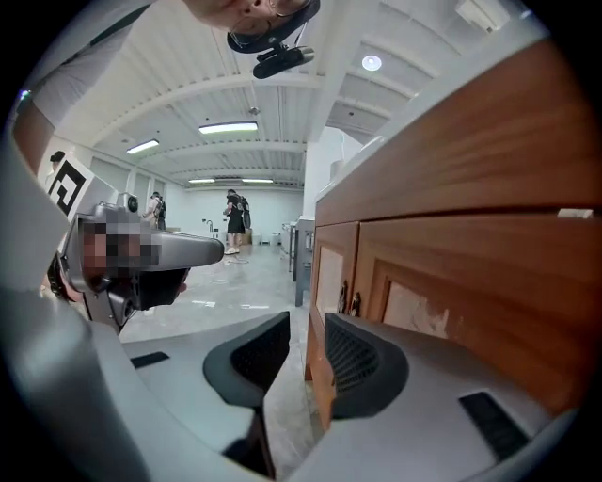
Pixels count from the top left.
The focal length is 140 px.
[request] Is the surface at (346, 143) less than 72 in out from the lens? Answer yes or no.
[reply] no
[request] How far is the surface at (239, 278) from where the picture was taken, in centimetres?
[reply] Somewhere near 188 cm.
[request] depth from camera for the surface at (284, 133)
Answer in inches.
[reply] 111 in or so.
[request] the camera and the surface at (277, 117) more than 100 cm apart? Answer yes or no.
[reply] yes
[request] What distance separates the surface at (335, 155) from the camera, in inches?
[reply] 148 in, roughly.
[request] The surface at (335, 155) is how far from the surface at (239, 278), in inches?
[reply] Around 158 in.
